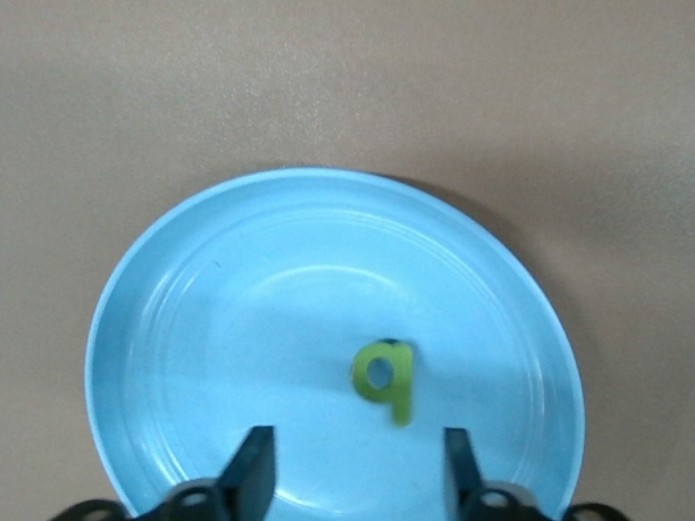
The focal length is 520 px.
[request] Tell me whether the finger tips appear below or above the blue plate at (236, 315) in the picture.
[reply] Below.
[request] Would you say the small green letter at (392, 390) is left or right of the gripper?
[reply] Right.
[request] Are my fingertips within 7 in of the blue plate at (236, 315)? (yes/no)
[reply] Yes.
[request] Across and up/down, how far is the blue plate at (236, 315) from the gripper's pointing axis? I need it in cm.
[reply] Left by 5.4 cm, up by 4.2 cm.
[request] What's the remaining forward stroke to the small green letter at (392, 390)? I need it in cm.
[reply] 4.6 cm.
